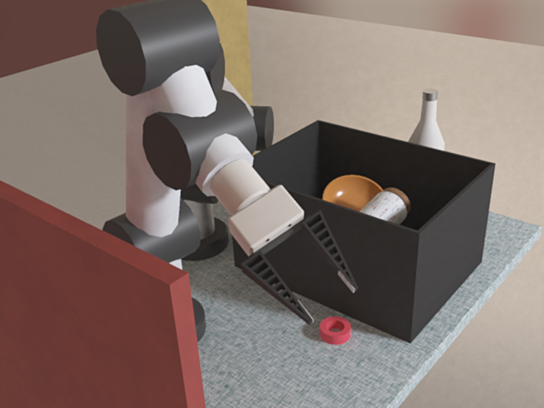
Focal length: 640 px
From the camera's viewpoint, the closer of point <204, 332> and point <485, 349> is point <204, 332>.
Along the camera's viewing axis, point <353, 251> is 108.7 cm out.
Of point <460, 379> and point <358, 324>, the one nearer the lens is point <358, 324>.
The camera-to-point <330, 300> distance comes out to 117.4 cm.
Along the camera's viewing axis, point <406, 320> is 107.4 cm out.
